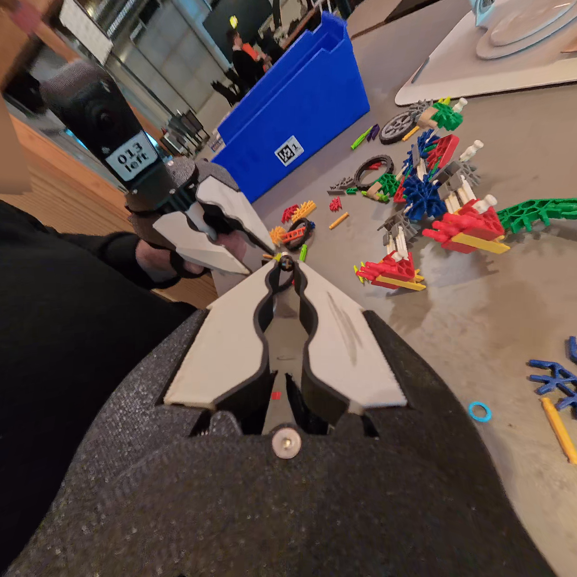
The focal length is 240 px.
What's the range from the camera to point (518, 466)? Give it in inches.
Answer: 4.4 in
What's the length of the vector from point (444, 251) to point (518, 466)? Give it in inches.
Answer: 5.2 in
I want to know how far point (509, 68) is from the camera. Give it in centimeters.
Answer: 22.7 cm
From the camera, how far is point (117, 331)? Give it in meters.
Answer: 0.226 m
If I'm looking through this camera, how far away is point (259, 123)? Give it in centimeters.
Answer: 35.8 cm
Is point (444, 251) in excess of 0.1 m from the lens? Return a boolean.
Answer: True
